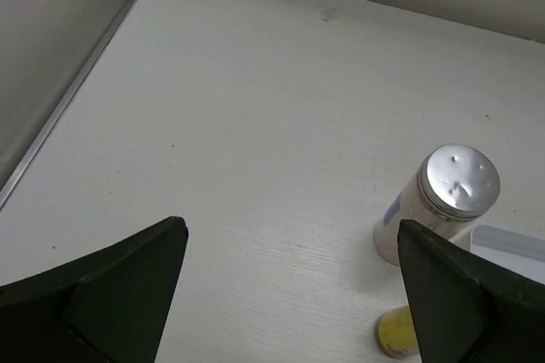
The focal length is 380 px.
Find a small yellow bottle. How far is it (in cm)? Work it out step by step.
Location: (395, 336)
Opposite edges: (389, 310), (401, 357)
Size in pixels = sqrt((401 - 389)^2 + (357 - 310)^2) = 49 px
Real size: about 4.0 cm
Depth = focal length * real size / size in pixels = 380 * 4.0 / 49 = 31.0 cm
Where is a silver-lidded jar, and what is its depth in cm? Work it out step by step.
Location: (454, 187)
Opposite edges: (409, 182), (458, 231)
Size in pixels = sqrt((458 - 409)^2 + (231 - 182)^2) = 69 px
Real size: about 5.4 cm
Depth = focal length * real size / size in pixels = 380 * 5.4 / 69 = 29.7 cm
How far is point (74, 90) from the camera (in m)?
0.479
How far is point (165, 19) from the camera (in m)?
0.528
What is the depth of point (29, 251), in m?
0.371
